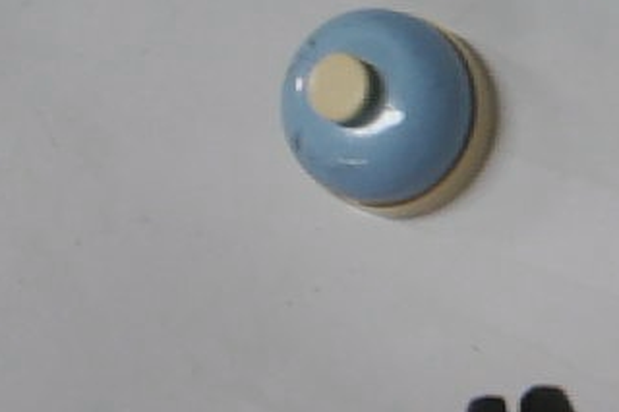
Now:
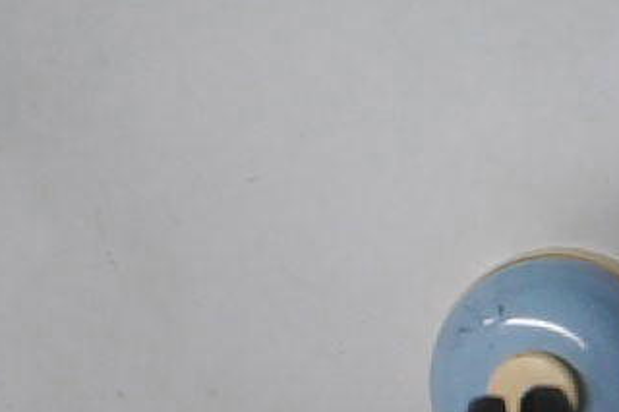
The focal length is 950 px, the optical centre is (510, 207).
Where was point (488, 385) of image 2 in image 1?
[306, 84]
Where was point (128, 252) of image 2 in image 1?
[64, 131]
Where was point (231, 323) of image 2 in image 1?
[148, 160]
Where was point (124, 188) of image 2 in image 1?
[53, 85]
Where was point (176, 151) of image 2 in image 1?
[86, 46]
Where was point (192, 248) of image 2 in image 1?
[110, 113]
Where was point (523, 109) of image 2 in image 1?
out of view
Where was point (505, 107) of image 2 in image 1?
out of view
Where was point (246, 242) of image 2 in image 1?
[148, 96]
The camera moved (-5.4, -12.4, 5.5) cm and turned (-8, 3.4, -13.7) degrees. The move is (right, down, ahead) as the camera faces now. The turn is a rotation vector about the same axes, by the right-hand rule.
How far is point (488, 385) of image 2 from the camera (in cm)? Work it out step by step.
Same point in image 1: (306, 84)
Lens distortion: small
With the camera's turn undone = (306, 84) rotated by (8, -3.4, 13.7) degrees = (292, -110)
Parallax in y = -110 - 385 = -495 px
Pixels from centre = -110 - 207 = -317 px
Depth = (focal length * move down - pixels from centre * move ahead) / parallax = (950 * (-12.4) - (-317) * 5.5) / (-495) = (-11780 - (-1743.5)) / (-495) = -10036.5 / (-495) = 20.3 cm
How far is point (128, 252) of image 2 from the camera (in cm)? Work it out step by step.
Same point in image 1: (64, 131)
Lens distortion: small
With the camera's turn undone = (64, 131) rotated by (8, -3.4, 13.7) degrees = (28, -126)
Parallax in y = -126 - 252 = -378 px
Pixels from centre = -126 - 207 = -333 px
Depth = (focal length * move down - pixels from centre * move ahead) / parallax = (950 * (-12.4) - (-333) * 5.5) / (-378) = (-11780 - (-1831.5)) / (-378) = -9948.5 / (-378) = 26.3 cm
